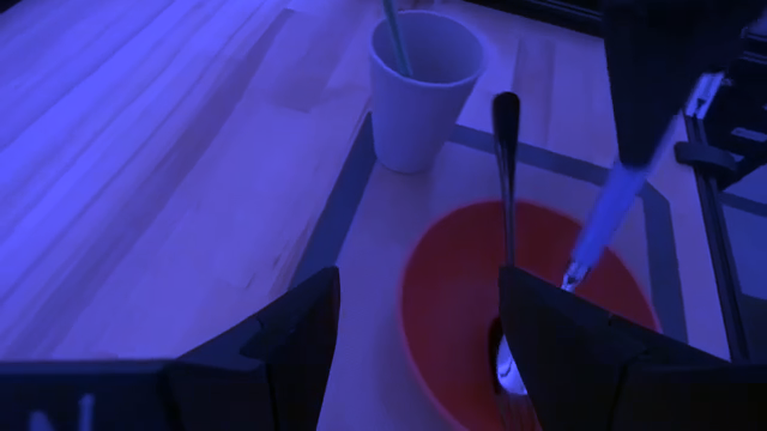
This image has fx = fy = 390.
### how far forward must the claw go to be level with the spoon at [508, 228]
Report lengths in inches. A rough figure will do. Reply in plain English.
5 inches or so.

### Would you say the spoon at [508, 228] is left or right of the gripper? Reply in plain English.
Hmm, right.

